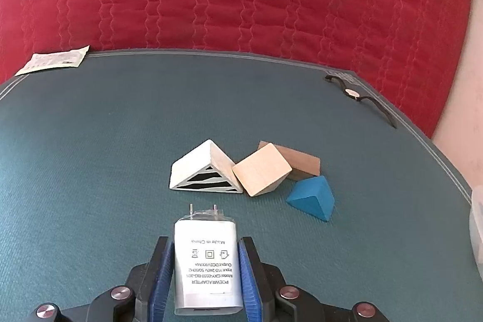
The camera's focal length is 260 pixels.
<question>Of the tan block near column 260, row 172 or the paper slip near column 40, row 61, which one would someone be wrong to call the one on the left in this photo?
[A] the paper slip
[B] the tan block</question>
<answer>B</answer>
<question>If the robot exchanged the positions of the zebra-striped white prism and the paper slip, would the paper slip appear on the right or left of the zebra-striped white prism?
[A] right
[B] left</question>
<answer>A</answer>
<question>If this photo were flipped upside down, would the tan block near column 260, row 172 appear above the paper slip?
[A] no
[B] yes</question>
<answer>B</answer>
<question>If the true camera distance of the tan block near column 260, row 172 were mistakenly recorded as the distance of the paper slip, would the recorded value for the paper slip be too low or too high?
[A] too low
[B] too high</question>
<answer>A</answer>
